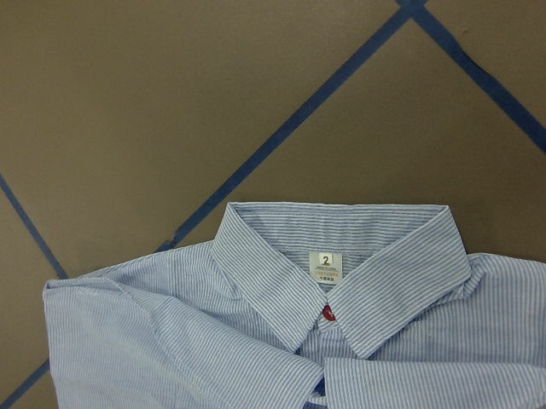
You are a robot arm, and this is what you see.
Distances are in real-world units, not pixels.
The distance of point x=93, y=144 from point x=165, y=120 is about 0.085 meters.
Point x=531, y=172 is at a depth of 0.247 meters.
Straight-line distance, point x=466, y=324 to point x=271, y=394: 0.147 meters.
The direct distance between point x=87, y=22 and point x=531, y=172 works out to 0.387 meters.
Looking through the camera, point x=165, y=120 is about 0.340 meters away.
